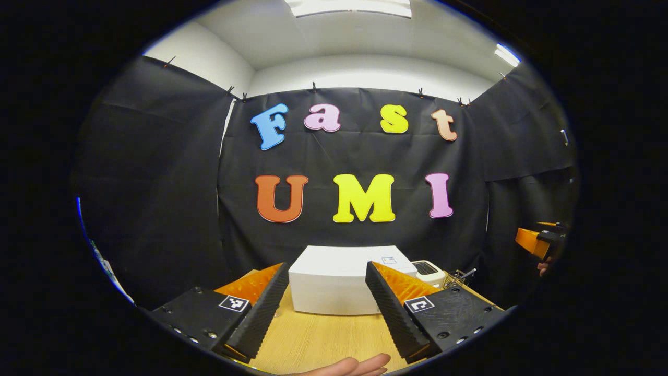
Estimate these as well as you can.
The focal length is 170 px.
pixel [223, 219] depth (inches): 32.0
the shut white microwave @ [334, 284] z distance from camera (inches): 15.5
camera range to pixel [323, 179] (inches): 33.7
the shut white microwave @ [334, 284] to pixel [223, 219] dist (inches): 30.3
